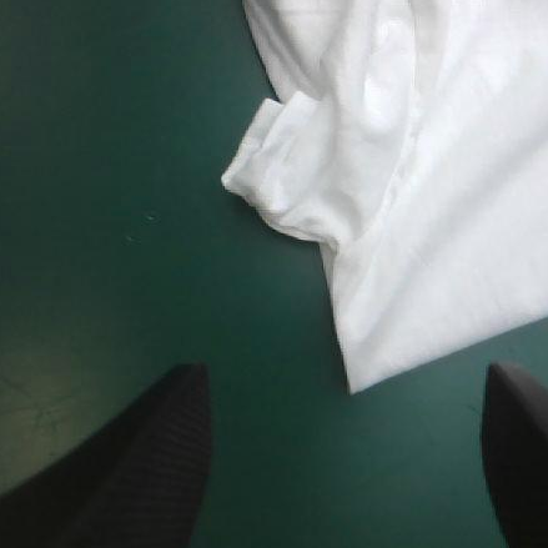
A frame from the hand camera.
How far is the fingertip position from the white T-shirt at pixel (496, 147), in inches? 8in
